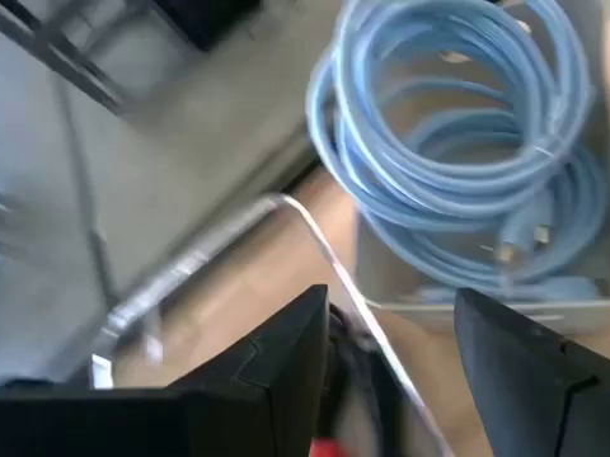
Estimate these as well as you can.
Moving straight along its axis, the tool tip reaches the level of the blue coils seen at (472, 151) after 7.2 inches.
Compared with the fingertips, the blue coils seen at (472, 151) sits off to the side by 2.7 inches to the right.
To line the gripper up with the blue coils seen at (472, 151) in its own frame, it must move 0.5 inches up.
